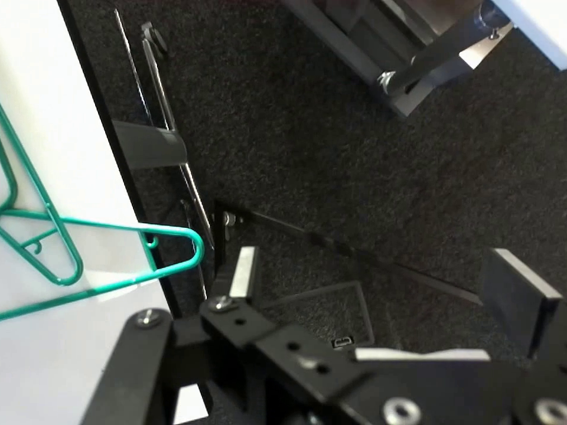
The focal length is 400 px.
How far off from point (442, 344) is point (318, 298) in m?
0.419

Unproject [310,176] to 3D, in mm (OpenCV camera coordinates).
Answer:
(82, -108, 1203)

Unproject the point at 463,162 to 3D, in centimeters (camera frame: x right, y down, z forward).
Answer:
(52.8, -14.7, 118.1)

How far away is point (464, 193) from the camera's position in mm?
1196

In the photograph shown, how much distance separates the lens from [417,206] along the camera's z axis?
3.958 ft

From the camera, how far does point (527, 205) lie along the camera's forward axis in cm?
119.5

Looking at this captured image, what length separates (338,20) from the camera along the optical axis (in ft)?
3.424

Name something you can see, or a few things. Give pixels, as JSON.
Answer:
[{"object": "overhanging hanger", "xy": [93, 291]}]

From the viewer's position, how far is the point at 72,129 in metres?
0.450

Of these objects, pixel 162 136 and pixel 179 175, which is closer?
pixel 162 136

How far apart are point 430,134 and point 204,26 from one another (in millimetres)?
717

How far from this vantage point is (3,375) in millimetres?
502

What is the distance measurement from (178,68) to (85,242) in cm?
83.2

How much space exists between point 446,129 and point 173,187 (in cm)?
81.3

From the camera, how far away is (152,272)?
18.64 inches

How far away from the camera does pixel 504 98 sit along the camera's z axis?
1.148 meters

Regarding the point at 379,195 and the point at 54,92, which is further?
the point at 379,195

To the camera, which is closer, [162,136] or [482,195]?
[162,136]
